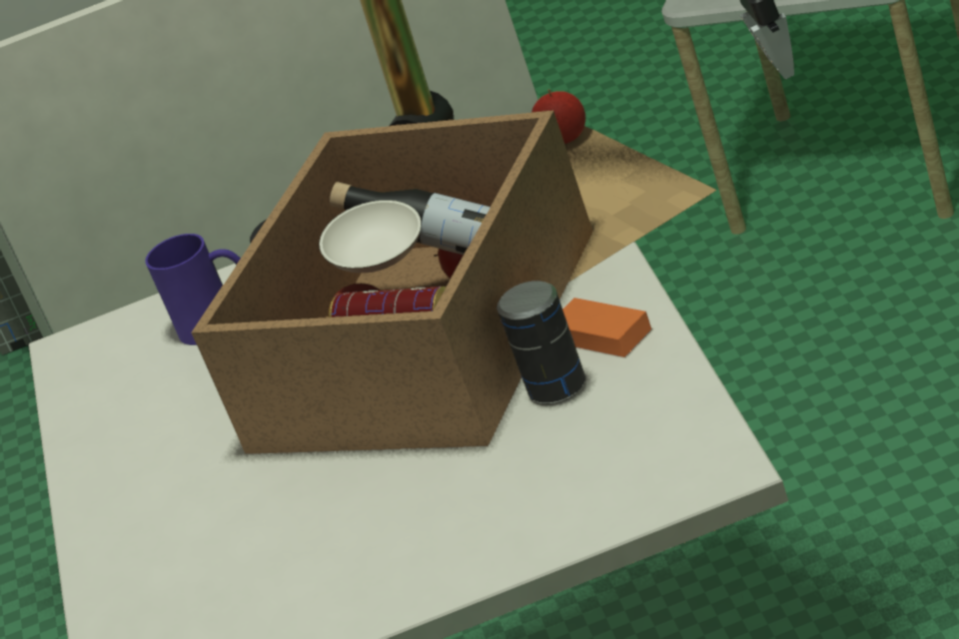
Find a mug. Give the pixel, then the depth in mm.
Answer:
(186, 280), 2886 mm

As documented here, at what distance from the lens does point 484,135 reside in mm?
2825

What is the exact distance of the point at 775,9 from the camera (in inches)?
103.89

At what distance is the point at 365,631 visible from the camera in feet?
7.835

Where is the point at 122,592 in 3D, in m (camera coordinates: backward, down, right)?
(-2.564, 0.289, -0.377)

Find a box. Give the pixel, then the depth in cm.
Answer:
[605, 326], 265.5 cm

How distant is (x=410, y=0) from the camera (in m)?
3.302

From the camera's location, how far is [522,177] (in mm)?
2700

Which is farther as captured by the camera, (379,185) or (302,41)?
(302,41)

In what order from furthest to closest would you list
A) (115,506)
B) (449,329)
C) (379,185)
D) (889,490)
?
1. (889,490)
2. (379,185)
3. (115,506)
4. (449,329)

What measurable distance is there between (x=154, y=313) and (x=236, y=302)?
376 millimetres

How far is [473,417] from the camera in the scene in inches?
100.95

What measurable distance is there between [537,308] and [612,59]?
8.518ft

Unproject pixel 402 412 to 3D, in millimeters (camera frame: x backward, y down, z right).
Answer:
(-2593, 100, -83)

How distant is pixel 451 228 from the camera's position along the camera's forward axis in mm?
2747

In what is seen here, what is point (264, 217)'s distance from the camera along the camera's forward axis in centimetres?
341.1

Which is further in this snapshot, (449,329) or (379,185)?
(379,185)

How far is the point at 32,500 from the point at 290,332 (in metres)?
1.905

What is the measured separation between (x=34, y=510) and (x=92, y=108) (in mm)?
1253
